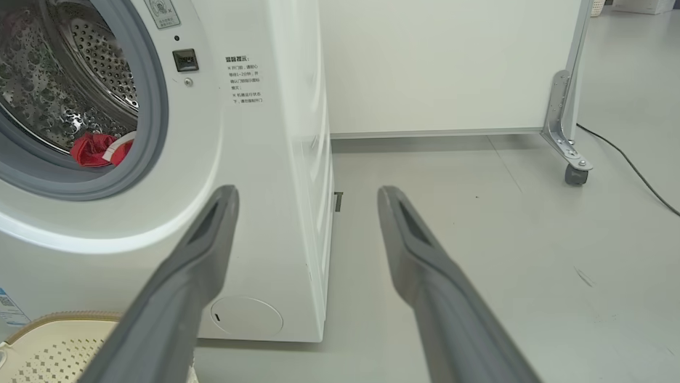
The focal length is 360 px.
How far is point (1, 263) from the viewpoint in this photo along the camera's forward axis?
0.441 m

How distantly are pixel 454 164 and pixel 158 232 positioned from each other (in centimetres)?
77.3

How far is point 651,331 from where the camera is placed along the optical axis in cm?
55.3

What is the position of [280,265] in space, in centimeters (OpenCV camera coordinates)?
(-7.5, 9.2, 43.4)

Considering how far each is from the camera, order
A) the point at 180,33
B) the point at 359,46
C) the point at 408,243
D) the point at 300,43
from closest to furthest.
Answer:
the point at 408,243 < the point at 180,33 < the point at 300,43 < the point at 359,46

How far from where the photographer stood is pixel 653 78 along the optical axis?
140.9 centimetres

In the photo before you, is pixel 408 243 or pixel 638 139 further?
pixel 638 139

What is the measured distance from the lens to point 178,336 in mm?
65

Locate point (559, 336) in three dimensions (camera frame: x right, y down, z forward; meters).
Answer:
(0.316, 0.212, 0.553)

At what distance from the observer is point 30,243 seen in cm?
41.6

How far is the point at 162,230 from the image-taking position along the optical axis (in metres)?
0.413

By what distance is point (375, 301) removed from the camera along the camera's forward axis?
2.026 feet

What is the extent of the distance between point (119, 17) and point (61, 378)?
1.631 feet

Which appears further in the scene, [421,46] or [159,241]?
[421,46]

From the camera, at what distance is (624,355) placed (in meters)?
0.524

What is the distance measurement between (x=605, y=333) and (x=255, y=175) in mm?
555

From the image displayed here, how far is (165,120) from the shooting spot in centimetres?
34.5

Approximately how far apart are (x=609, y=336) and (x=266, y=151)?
56.0 centimetres

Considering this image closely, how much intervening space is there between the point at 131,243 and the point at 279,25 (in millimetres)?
323

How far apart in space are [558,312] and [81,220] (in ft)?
2.311

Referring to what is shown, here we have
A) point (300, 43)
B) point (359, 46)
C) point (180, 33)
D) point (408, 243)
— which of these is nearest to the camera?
point (408, 243)

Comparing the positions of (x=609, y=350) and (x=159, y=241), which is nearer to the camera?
(x=159, y=241)

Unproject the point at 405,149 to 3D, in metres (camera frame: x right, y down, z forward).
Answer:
(0.183, -0.123, 1.070)
